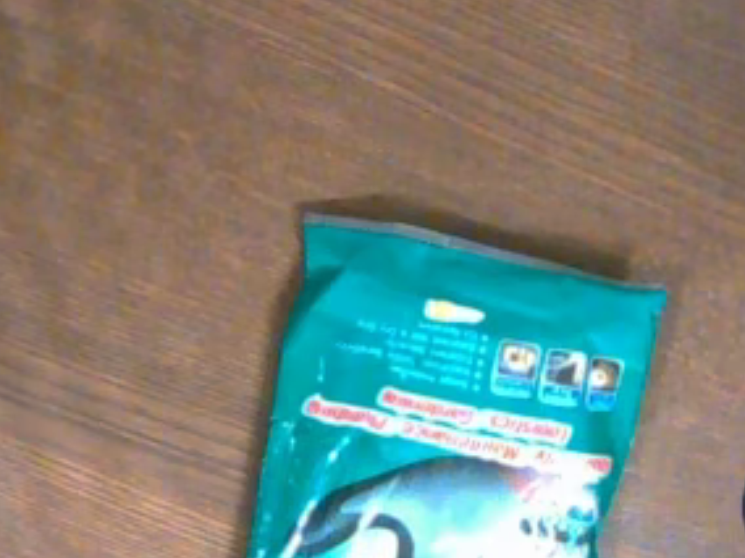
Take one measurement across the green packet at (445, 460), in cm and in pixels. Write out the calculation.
Real size ≈ 12.9 cm
Opposite edges: (271, 426), (613, 493)
Apparent size = √((613 − 271)² + (493 − 426)²) = 349 px
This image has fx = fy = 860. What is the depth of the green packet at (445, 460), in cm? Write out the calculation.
Distance = focal length × real size / apparent size = 860 × 12.9 / 349 = 31.8 cm
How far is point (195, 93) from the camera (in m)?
0.340
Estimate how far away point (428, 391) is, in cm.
31.4
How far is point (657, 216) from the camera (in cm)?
34.6
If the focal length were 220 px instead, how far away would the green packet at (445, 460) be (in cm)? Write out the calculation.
Distance = focal length × real size / apparent size = 220 × 12.9 / 349 = 8.1 cm
